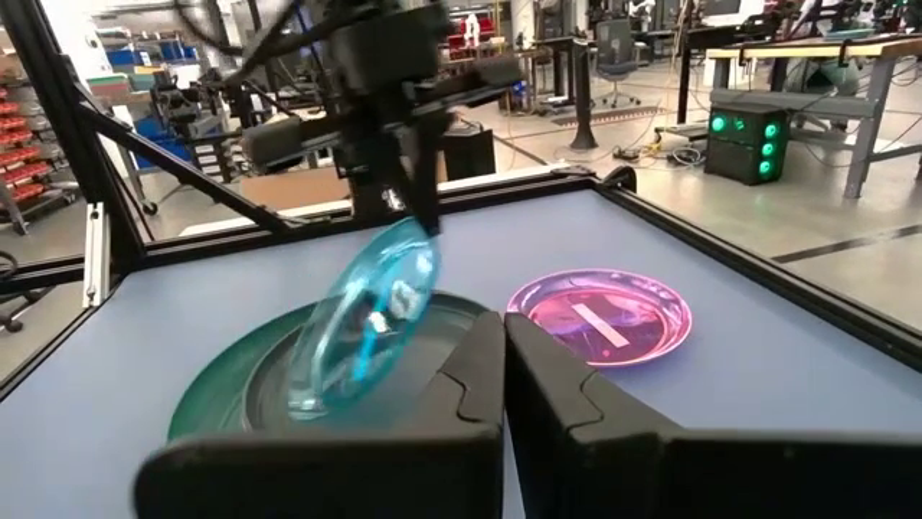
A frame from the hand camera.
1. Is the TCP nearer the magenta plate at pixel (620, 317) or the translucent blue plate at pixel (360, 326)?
the translucent blue plate
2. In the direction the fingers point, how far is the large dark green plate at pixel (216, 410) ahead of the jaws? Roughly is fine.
0.20 m
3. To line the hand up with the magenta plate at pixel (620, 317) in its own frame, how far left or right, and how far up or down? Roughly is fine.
right: 0.14 m and down: 0.15 m
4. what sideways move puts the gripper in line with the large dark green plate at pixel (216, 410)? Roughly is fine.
left: 0.20 m
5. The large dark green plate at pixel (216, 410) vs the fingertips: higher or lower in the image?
lower
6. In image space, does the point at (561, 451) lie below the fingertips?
yes
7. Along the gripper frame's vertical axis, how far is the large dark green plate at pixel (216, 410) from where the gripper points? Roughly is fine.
down: 0.18 m
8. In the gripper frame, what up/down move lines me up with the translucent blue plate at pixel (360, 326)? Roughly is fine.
down: 0.09 m
